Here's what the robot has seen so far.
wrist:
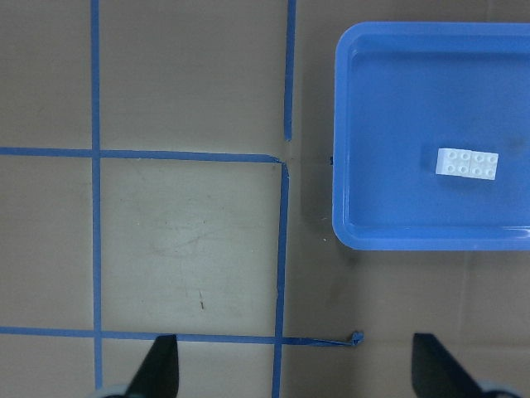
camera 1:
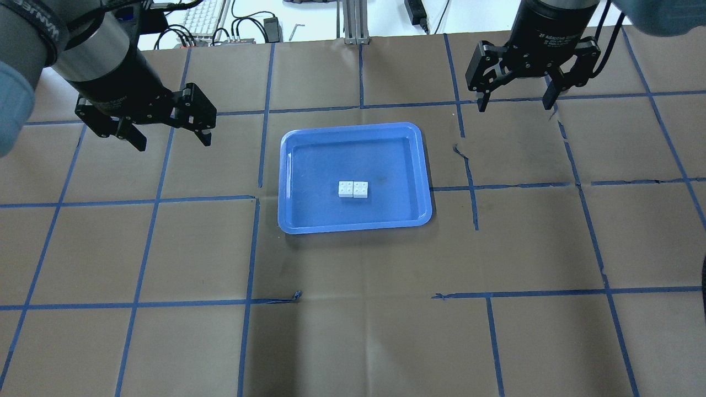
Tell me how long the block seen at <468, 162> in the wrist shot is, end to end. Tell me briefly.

Probably 7.0 cm.

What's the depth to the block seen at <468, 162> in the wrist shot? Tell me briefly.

Maybe 46.3 cm.

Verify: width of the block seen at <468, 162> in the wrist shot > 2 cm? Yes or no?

yes

